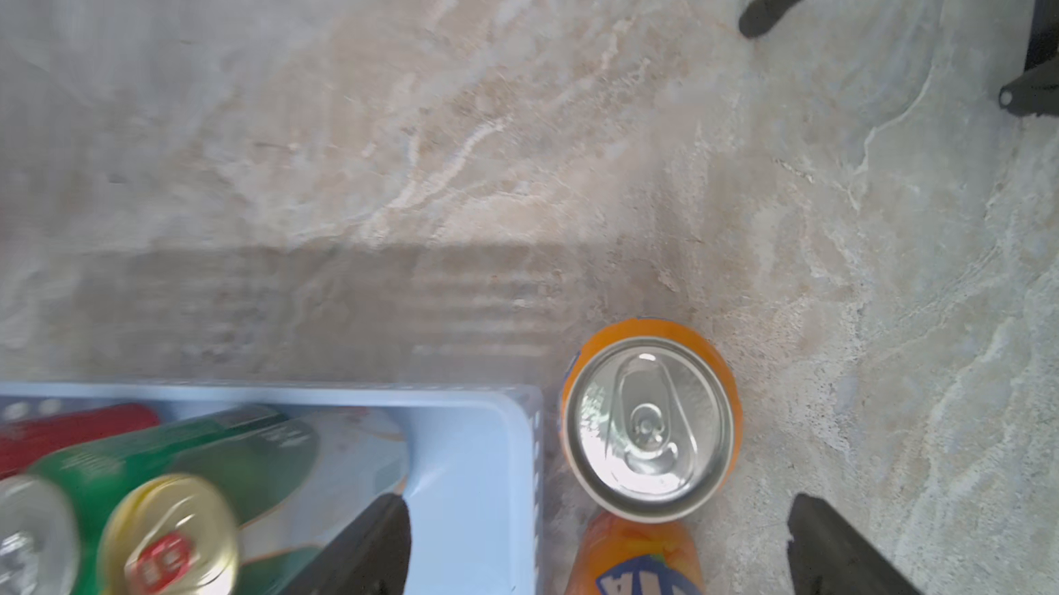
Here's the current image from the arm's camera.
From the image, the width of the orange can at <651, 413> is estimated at 60 millimetres.
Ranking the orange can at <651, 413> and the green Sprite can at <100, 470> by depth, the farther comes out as the green Sprite can.
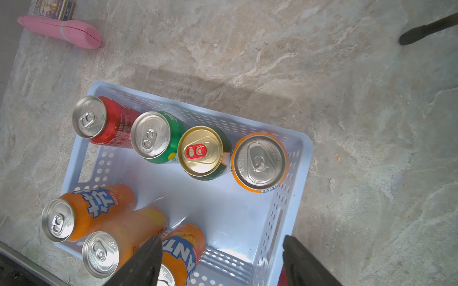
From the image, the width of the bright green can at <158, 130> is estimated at 63 millimetres.
